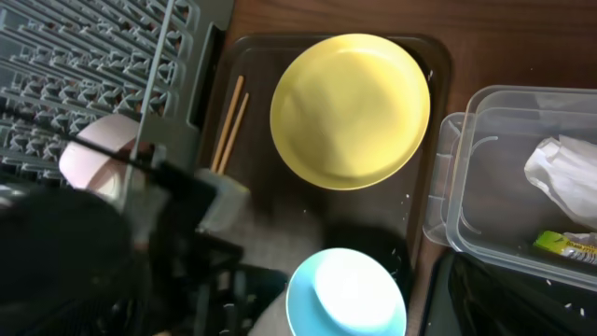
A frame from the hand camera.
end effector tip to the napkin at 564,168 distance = 303 millimetres.
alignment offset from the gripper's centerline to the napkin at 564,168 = 243 millimetres right, 43 millimetres down.
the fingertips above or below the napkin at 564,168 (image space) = Below.
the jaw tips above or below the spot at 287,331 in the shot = Above.
